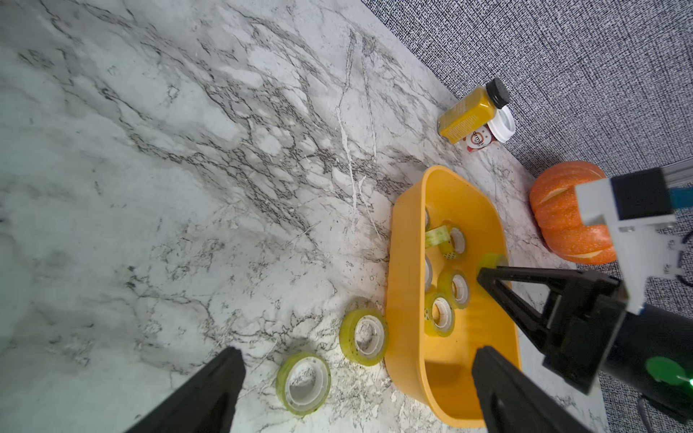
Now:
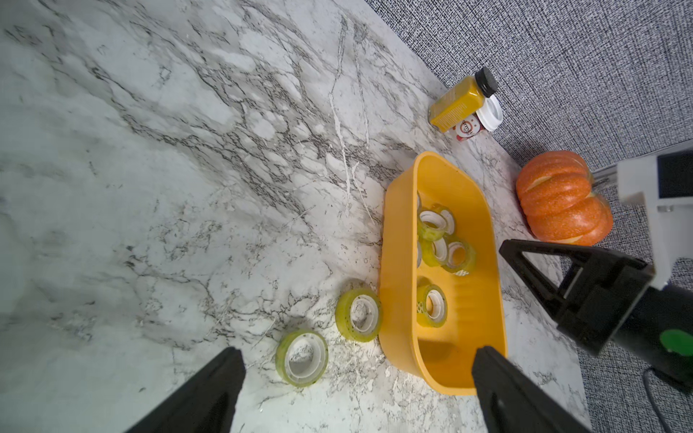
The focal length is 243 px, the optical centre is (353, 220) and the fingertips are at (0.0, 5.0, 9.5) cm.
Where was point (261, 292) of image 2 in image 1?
[263, 312]
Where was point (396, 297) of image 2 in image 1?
[403, 316]
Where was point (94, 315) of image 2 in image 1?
[93, 338]
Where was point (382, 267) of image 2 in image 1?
[389, 284]
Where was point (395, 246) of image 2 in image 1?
[402, 264]
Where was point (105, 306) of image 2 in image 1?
[104, 329]
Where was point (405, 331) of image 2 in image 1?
[412, 353]
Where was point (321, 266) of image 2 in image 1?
[325, 284]
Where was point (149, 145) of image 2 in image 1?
[155, 163]
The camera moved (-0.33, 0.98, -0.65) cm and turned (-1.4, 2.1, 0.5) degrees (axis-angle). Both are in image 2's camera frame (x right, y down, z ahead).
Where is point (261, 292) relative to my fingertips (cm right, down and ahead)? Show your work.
In image 1: (263, 312)
Lens distortion: small
With the camera's turn undone = (263, 312) rotated by (1.4, -2.1, -0.5) degrees = (254, 307)
Disparity in y = 307 − 292 = 15 px
Pixels from centre = 307 − 220 = 87 px
Depth = (focal length × move down − pixels from centre × move ahead) / disparity = (243 × 0.98 − 87 × (-0.65)) / 15 = (238.14 − (-56.55)) / 15 = 294.69 / 15 = 19.6 cm
Right of the camera ≈ -7.5 cm
Down from the camera ≈ 5.5 cm
From the fingertips = (right, down, depth) − fingertips = (-7.5, 5.5, 19.6) − (0.0, 5.0, 9.5) = (-7.5, 0.5, 10.1) cm
Would closing now pinch that exact spot? no
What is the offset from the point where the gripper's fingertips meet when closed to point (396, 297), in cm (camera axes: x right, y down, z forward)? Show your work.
In image 1: (403, 316)
Lens distortion: small, but non-square pixels can throw off triangulation
Depth ≈ 23.4 cm
Right of the camera ≈ 4.1 cm
Down from the camera ≈ 7.0 cm
From the fingertips = (right, down, depth) − fingertips = (4.1, 7.0, 23.4) − (0.0, 5.0, 9.5) = (4.1, 2.0, 13.9) cm
Would closing now pinch that exact spot? no
